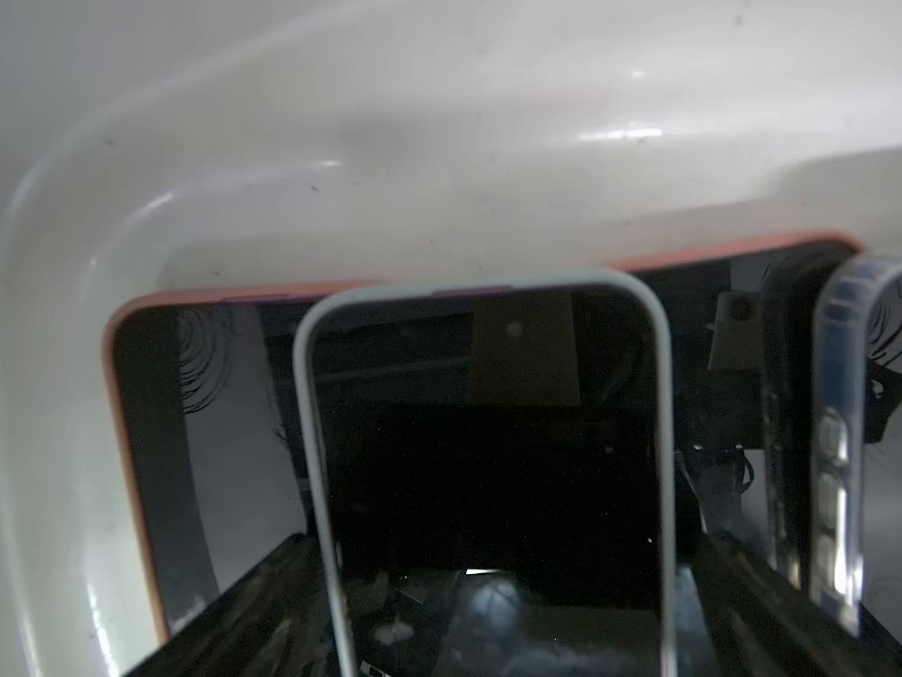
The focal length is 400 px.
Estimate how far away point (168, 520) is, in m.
0.09
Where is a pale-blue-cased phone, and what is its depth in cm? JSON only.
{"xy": [490, 455], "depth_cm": 8.0}
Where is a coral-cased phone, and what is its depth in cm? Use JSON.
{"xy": [147, 455], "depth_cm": 9.1}
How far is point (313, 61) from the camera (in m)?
0.09
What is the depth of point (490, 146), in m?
0.10
